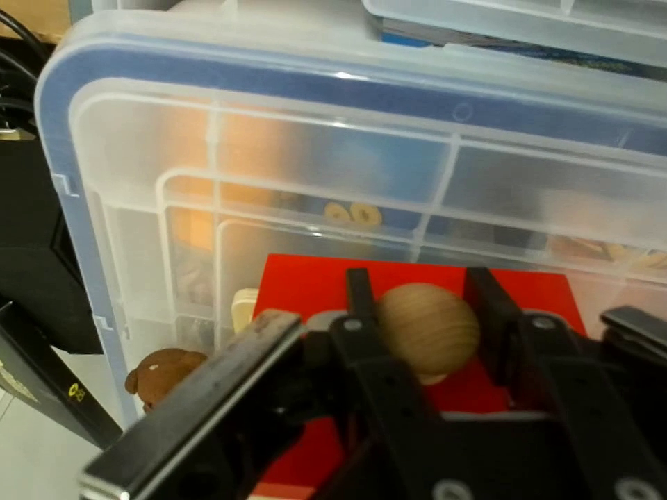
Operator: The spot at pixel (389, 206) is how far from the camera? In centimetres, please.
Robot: 19.3 centimetres
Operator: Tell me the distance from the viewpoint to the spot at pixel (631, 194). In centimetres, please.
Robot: 18.3 centimetres
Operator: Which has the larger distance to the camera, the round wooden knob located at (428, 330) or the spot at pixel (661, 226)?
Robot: the spot at pixel (661, 226)
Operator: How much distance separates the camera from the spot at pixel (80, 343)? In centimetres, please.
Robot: 43.9 centimetres
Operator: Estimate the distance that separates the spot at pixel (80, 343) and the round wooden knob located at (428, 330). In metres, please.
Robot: 0.388 metres
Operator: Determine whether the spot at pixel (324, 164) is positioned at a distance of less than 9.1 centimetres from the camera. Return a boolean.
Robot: false
